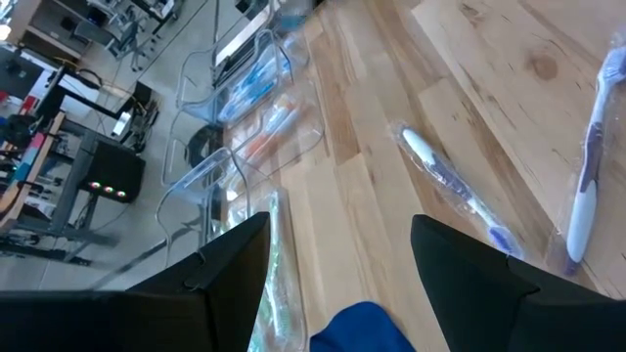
Q: Given the gripper's current pointing direction, how far ahead of the fingertips is the toothbrush at pixel (585, 211)? Round it.
A: Estimated 11 centimeters.
Q: Please report the left/right offset of the toothbrush at pixel (585, 211) from the gripper. Round it.
A: Probably 19 centimeters right.
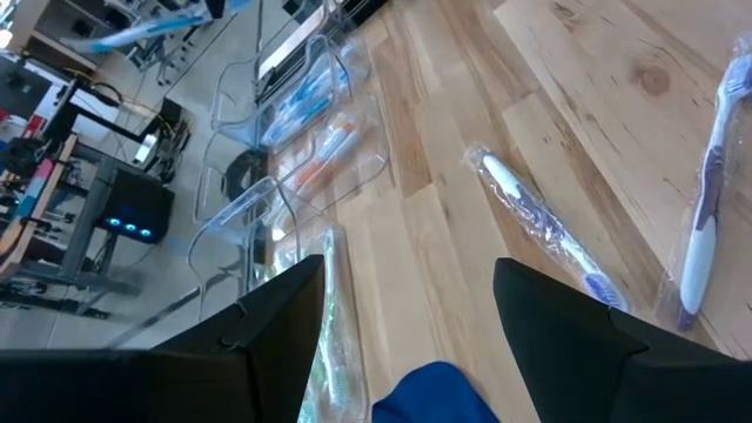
Q: Given the gripper's current pointing direction, how far ahead of the fingertips is the toothbrush at pixel (696, 286)? Round it.
A: Estimated 10 centimeters.
Q: Please report the left/right offset of the toothbrush at pixel (696, 286) from the gripper. Round it.
A: Probably 18 centimeters right.
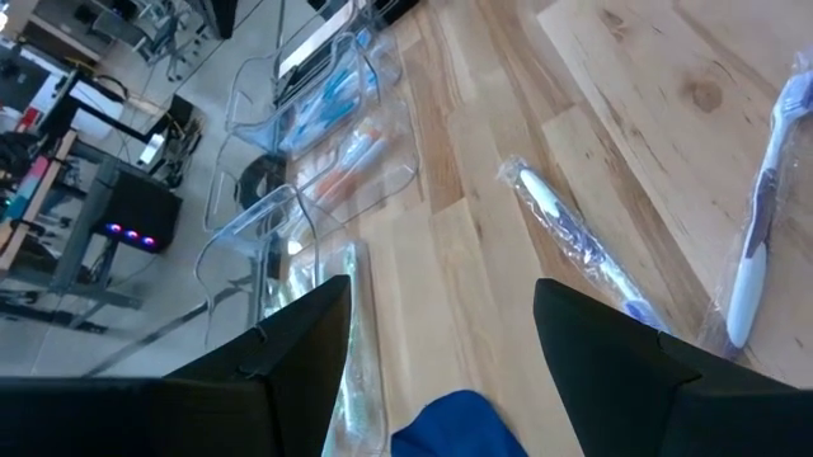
Q: Given the gripper's current pointing direction, how far ahead of the fingertips is the toothbrush at pixel (593, 260)? Round it.
A: Estimated 18 centimeters.
Q: Please report the left/right offset of the toothbrush at pixel (593, 260) from the gripper. Round it.
A: Probably 12 centimeters right.
